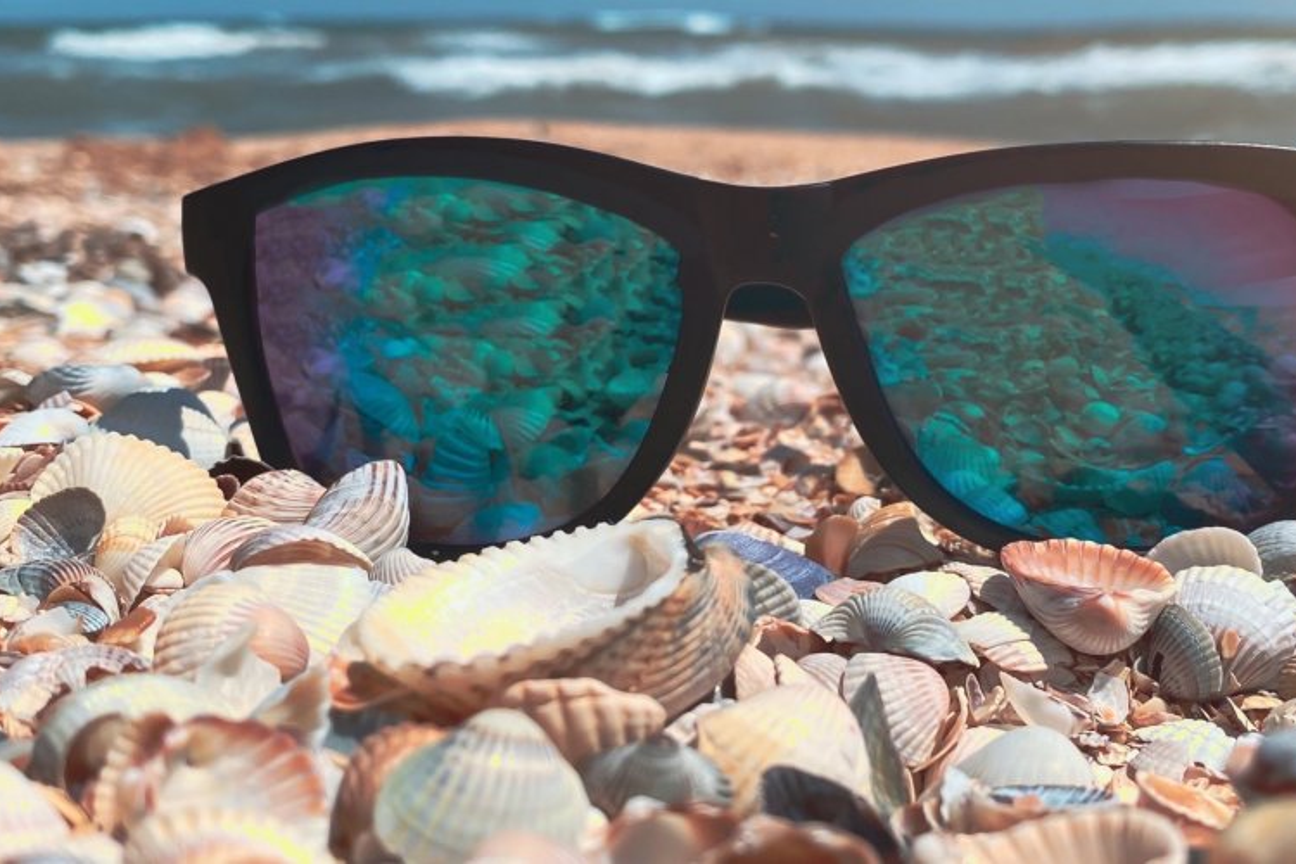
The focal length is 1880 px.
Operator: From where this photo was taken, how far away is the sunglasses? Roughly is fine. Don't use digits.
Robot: twenty-three centimetres
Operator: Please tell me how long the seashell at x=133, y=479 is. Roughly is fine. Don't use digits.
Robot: two centimetres
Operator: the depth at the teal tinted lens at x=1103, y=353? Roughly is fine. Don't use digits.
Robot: twenty-two centimetres
